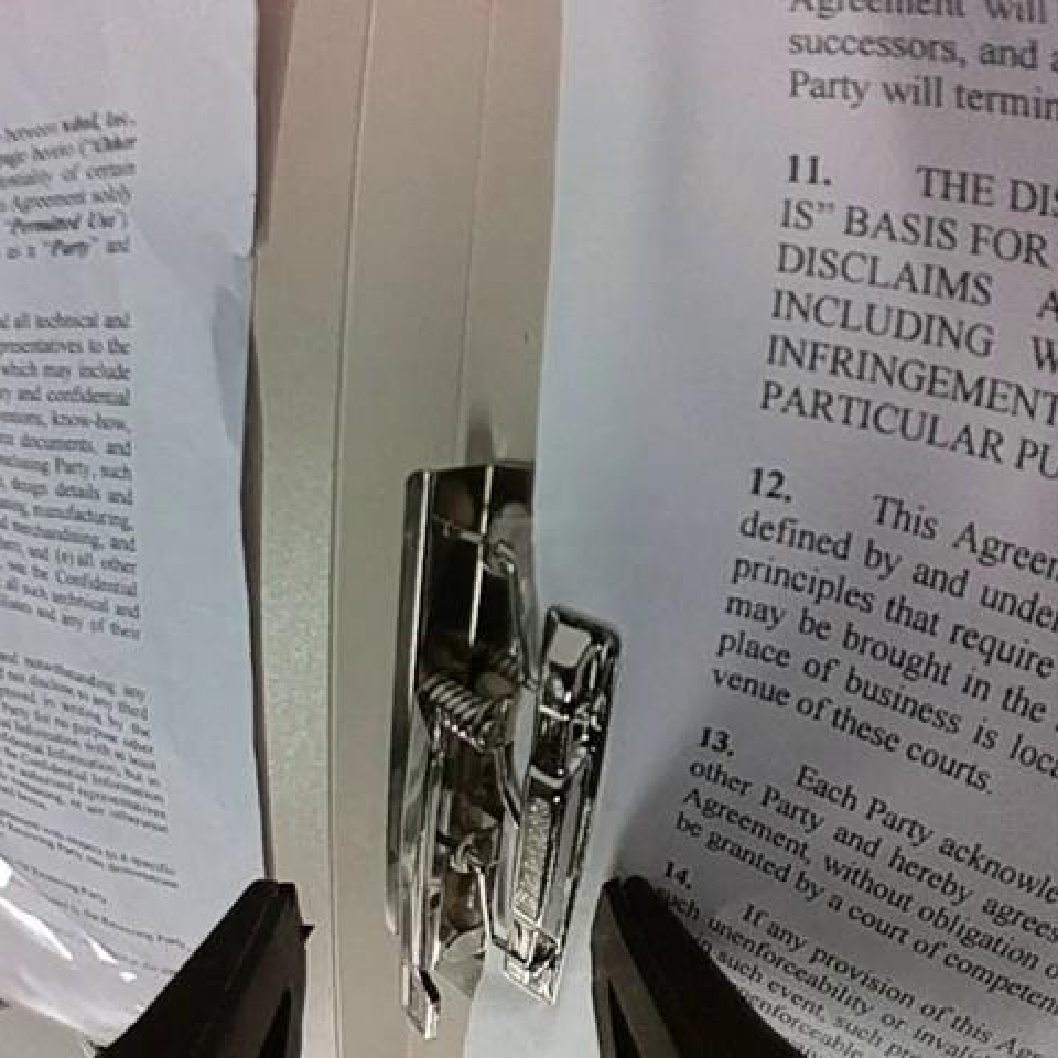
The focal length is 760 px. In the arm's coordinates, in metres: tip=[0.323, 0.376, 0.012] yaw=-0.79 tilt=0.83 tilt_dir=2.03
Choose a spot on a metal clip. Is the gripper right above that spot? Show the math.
Metal clip: at (483, 660)
Going straight down, the gripper lands at: (508, 867)
Gap right in the picture ≈ -0.004 m
Gap up in the picture ≈ 0.033 m
Picture right, in the arm's axes = (cos(yaw), sin(yaw)) = (cos(-0.79), sin(-0.79)) = (0.704, -0.710)
Picture up, in the arm's axes = (-sin(yaw), cos(yaw)) = (0.710, 0.704)
Move = gap right * picture right + gap up * picture up = -0.004 * (0.704, -0.710) + 0.033 * (0.710, 0.704) = (0.021, 0.026) m
Target = tip + move = (0.323, 0.376) + (0.021, 0.026) = (0.344, 0.402) m
Distance to move = sqrt(0.021^2 + 0.026^2) = 0.033 m
Lined up (within 0.02 m)? 0.033 >= 0.02, so no
